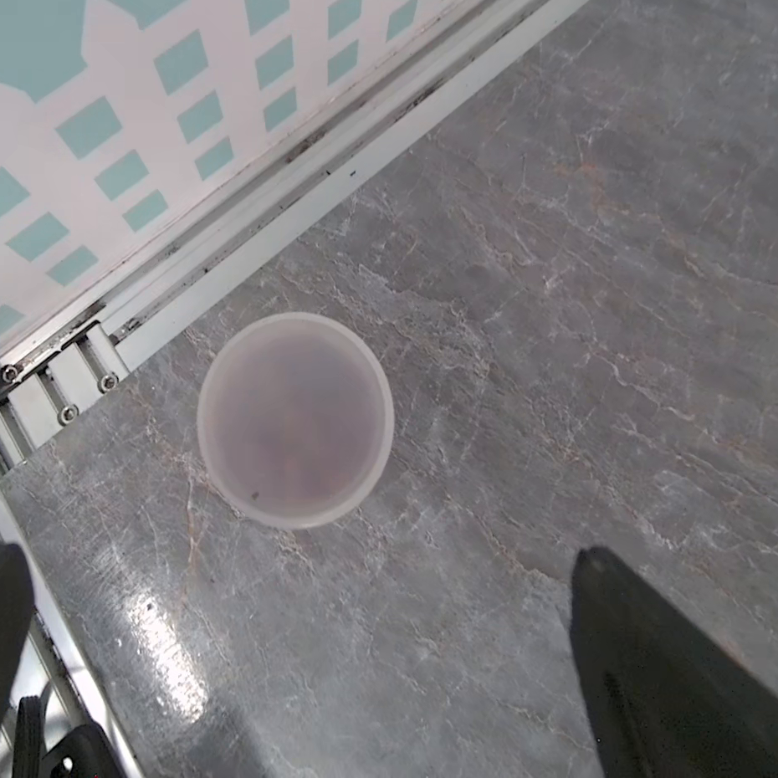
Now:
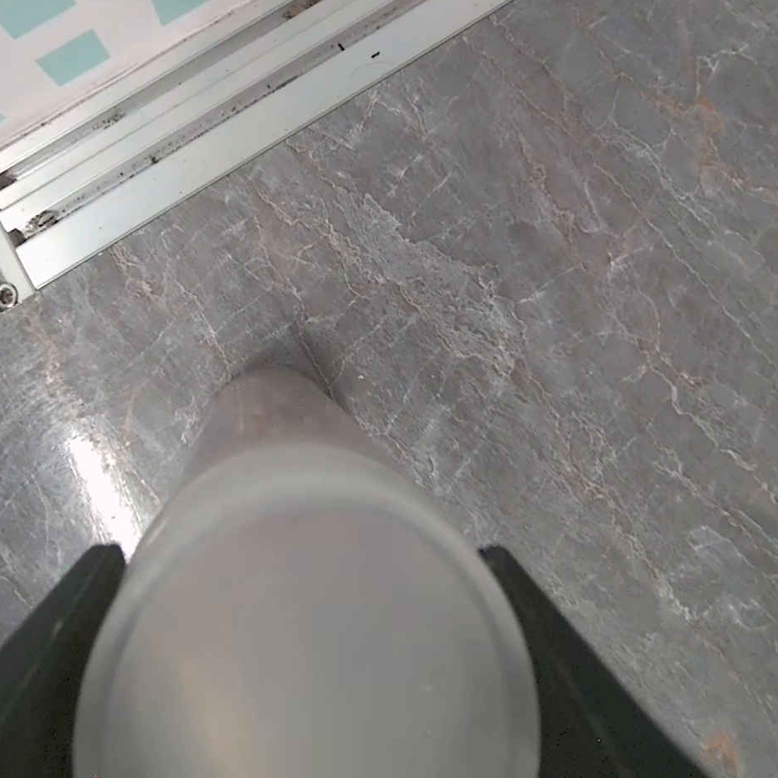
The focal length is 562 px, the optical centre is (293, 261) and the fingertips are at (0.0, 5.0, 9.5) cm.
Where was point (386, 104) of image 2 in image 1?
[364, 202]
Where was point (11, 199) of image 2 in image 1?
[106, 315]
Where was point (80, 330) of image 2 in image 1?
[168, 392]
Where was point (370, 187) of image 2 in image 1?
[361, 259]
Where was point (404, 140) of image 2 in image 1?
[380, 224]
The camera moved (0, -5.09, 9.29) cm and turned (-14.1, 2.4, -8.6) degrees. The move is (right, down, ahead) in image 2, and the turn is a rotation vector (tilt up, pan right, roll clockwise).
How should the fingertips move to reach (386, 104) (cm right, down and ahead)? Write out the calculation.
Match in image 1: (364, 202)
Lens distortion: small, but non-square pixels can throw off triangulation
Depth ≈ 25.8 cm
Right of the camera ≈ 4.3 cm
Down from the camera ≈ -6.8 cm
Offset = (right, down, depth) - fingertips = (4.3, -6.8, 25.8) - (0.0, 5.0, 9.5) = (4.3, -11.8, 16.3) cm
Between the fingers? no
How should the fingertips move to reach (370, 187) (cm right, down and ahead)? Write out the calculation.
Match in image 1: (361, 259)
Lens distortion: small, but non-square pixels can throw off triangulation
Depth ≈ 25.3 cm
Right of the camera ≈ 3.5 cm
Down from the camera ≈ -3.1 cm
Offset = (right, down, depth) - fingertips = (3.5, -3.1, 25.3) - (0.0, 5.0, 9.5) = (3.5, -8.1, 15.8) cm
Between the fingers? no
